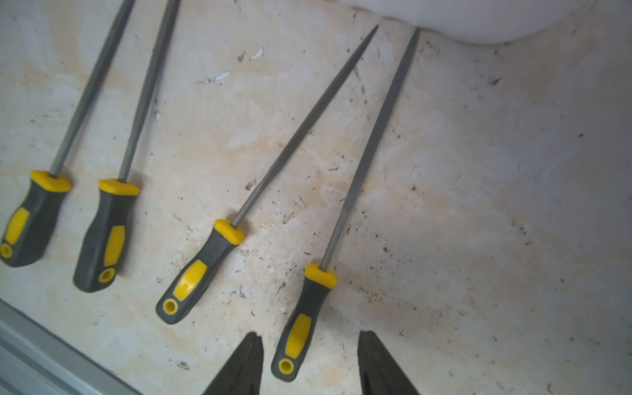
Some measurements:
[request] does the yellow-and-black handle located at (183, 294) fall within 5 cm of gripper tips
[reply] no
